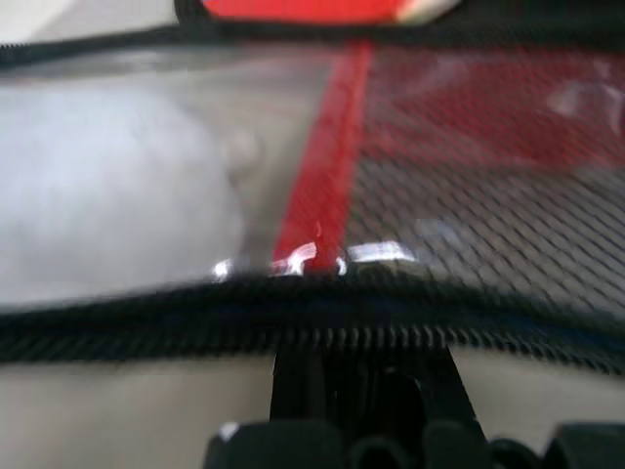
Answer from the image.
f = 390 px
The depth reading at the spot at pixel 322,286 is 9.1 centimeters.
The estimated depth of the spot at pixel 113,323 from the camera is 9.9 centimeters.
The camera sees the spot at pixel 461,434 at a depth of 5.6 centimeters.
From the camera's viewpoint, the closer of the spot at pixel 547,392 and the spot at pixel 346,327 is the spot at pixel 346,327.
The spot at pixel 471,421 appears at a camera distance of 6.1 centimeters.
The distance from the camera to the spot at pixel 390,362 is 7.4 centimeters.
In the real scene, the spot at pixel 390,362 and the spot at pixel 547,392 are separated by 5.7 centimeters, point to point.
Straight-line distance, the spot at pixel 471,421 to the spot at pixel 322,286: 4.2 centimeters.
